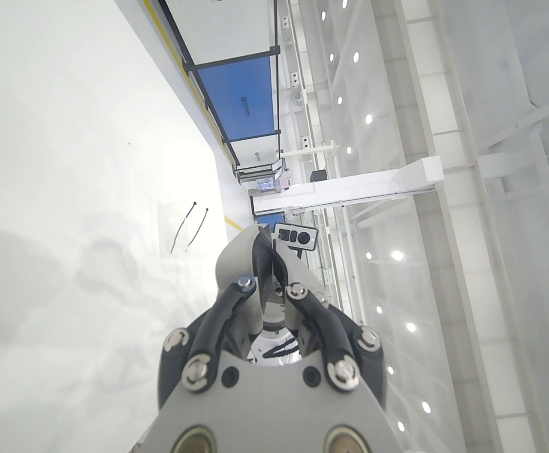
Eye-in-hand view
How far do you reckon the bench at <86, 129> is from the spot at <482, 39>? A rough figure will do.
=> 3.8 metres
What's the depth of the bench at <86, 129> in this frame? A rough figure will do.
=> 0.2 metres
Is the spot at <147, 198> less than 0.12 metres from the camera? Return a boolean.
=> false
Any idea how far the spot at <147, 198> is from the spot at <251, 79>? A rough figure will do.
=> 1.9 metres
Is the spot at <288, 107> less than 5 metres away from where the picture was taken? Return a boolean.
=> true
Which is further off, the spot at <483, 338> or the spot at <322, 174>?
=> the spot at <322, 174>
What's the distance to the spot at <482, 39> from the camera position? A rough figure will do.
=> 2.1 metres
